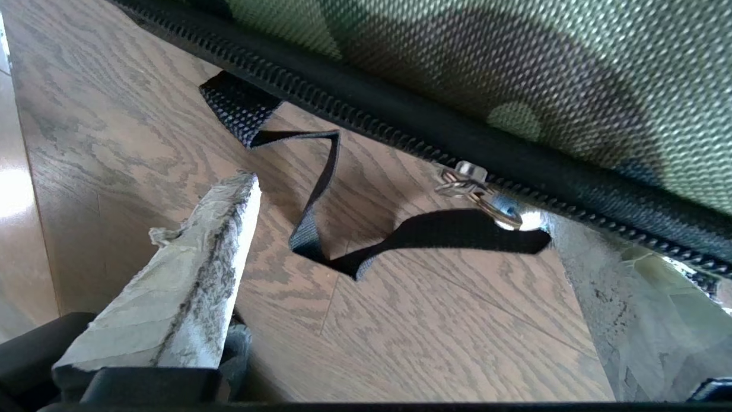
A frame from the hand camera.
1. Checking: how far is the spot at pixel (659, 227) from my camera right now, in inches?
around 2.6in
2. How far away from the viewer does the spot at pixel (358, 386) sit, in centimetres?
around 36.5cm
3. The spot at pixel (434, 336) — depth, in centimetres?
around 29.9cm
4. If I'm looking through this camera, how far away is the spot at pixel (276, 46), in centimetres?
around 8.5cm
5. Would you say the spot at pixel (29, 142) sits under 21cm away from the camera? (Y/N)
N
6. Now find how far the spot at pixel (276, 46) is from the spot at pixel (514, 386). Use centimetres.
around 29.1cm
